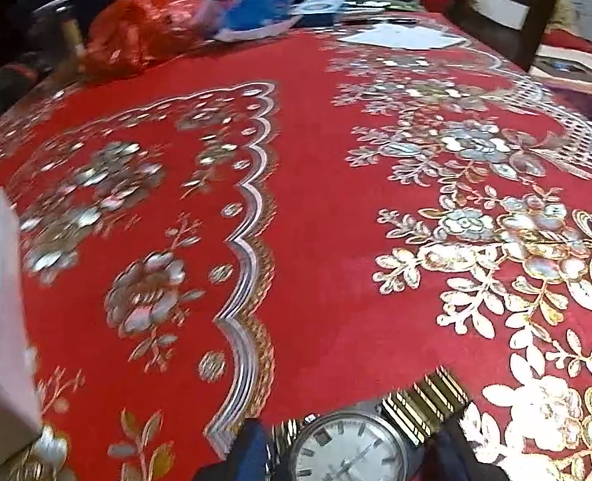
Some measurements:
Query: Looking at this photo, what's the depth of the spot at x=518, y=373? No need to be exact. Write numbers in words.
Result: thirteen centimetres
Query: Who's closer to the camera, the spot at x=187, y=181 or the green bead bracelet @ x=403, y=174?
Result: not in the image
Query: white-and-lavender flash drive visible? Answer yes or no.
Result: no
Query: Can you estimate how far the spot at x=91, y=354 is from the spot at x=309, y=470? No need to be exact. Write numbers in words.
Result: eleven centimetres
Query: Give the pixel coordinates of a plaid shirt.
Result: no plaid shirt in view
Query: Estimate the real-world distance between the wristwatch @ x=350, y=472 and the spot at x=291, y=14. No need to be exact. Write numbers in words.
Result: sixty-six centimetres
